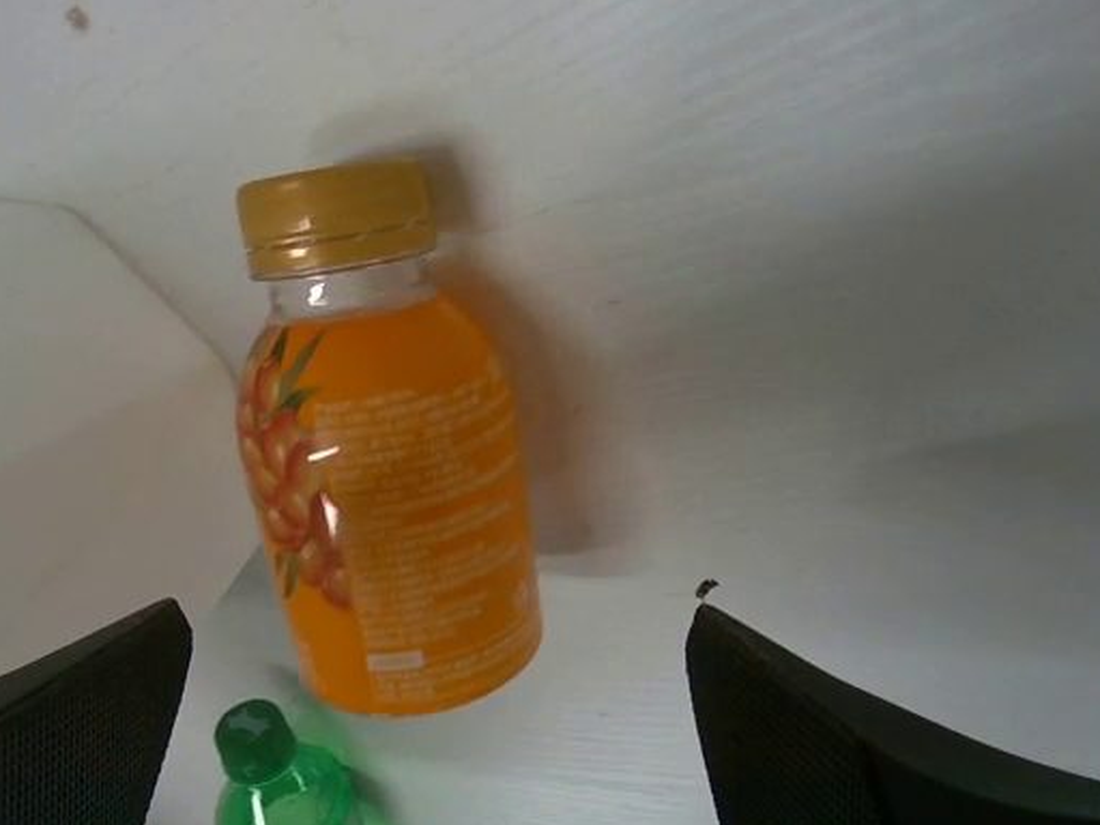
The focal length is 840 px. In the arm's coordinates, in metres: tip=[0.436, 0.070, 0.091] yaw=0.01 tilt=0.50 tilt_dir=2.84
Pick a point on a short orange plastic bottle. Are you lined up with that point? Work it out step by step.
Short orange plastic bottle: at (396, 508)
Going straight down, the gripper lands at: (594, 401)
Error right in the picture ~ -0.021 m
Error up in the picture ~ 0.000 m
Picture right, in the arm's axes = (cos(yaw), sin(yaw)) = (cos(0.01), sin(0.01)) = (1.000, 0.010)
Picture up, in the arm's axes = (-sin(yaw), cos(yaw)) = (-0.010, 1.000)
Move = error right * picture right + error up * picture up = -0.021 * (1.000, 0.010) + 0.000 * (-0.010, 1.000) = (-0.021, 0.000) m
Target = tip + move = (0.436, 0.070) + (-0.021, 0.000) = (0.415, 0.070) m
Distance to move = sqrt((-0.021)**2 + 0.000**2) = 0.021 m
Lined up (within 0.02 m)? 0.021 >= 0.02, so no
